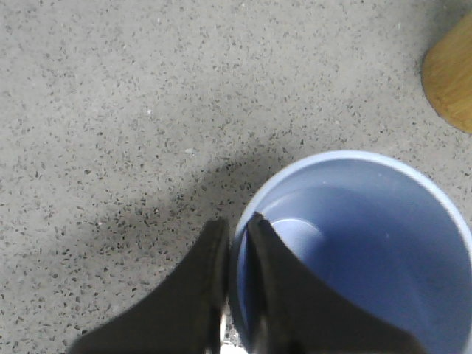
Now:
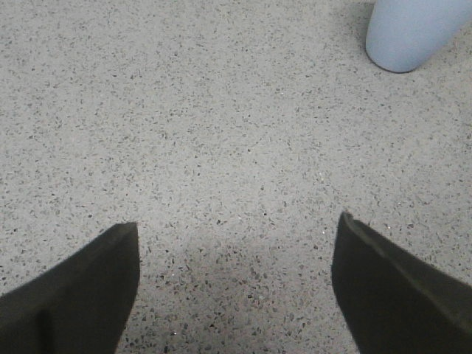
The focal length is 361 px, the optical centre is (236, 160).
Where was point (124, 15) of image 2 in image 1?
out of view
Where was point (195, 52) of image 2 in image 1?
out of view
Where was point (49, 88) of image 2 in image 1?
out of view
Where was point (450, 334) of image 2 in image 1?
on the gripper
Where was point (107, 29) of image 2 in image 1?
out of view
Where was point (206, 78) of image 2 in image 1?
out of view
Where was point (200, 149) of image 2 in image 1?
out of view
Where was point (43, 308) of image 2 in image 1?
on the gripper
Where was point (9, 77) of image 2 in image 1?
out of view
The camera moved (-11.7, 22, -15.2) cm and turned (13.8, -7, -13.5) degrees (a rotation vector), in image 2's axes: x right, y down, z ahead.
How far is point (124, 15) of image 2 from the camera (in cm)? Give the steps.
Same point in image 1: out of view, so can't triangulate
Depth ≈ 33.2 cm
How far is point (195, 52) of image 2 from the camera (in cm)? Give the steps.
Same point in image 1: out of view, so can't triangulate
Depth ≈ 32.0 cm
